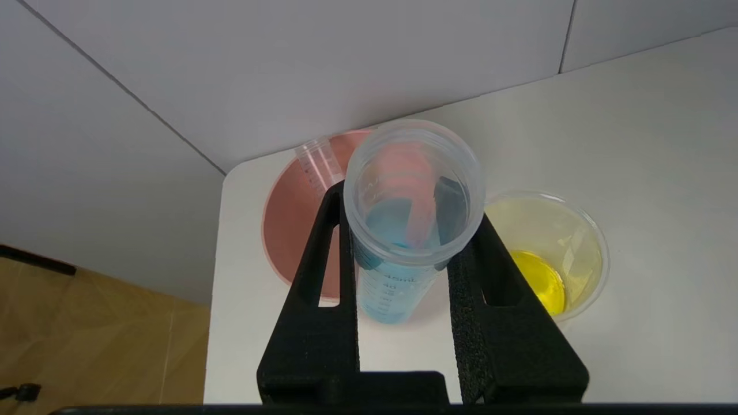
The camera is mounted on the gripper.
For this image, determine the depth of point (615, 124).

Roughly 0.345 metres

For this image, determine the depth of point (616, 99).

Roughly 0.356 metres

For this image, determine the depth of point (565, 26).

Roughly 0.333 metres

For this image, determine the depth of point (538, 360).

Roughly 0.066 metres

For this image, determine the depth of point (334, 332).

Roughly 0.074 metres

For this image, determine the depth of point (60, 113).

Roughly 0.356 metres

